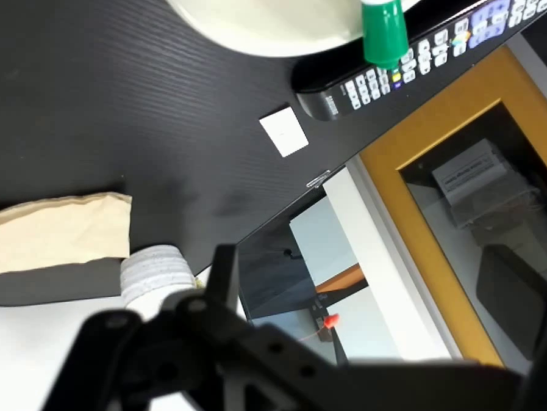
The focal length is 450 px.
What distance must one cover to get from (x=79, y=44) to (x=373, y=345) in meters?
2.971

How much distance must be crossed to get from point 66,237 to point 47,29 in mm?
197

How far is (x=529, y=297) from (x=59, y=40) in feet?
0.708

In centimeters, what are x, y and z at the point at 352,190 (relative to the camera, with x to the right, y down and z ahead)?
(44.1, -8.1, 250.6)

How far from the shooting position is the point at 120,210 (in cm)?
35.0

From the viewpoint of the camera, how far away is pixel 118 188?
338 mm

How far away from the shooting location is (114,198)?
0.332 metres

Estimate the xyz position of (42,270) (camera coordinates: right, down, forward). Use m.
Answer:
(-0.209, 0.059, 0.404)

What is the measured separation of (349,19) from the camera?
0.647 feet

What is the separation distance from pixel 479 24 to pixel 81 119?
0.838ft

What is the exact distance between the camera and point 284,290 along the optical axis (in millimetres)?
3881

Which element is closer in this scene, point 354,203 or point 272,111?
point 272,111

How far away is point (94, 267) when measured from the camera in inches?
17.36

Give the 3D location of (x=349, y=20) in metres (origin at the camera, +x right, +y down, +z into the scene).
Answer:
(0.033, -0.081, 0.197)

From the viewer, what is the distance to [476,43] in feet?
1.027

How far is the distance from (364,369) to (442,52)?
0.271m

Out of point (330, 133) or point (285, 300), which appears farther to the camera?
point (285, 300)

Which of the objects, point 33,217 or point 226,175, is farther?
point 226,175

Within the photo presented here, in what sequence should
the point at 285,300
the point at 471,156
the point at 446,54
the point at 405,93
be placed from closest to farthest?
the point at 446,54 < the point at 405,93 < the point at 471,156 < the point at 285,300

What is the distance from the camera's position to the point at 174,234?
0.457m

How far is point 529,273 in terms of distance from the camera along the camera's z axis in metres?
0.132

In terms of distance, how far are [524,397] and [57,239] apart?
348 millimetres

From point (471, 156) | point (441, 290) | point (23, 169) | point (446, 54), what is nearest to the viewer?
point (23, 169)
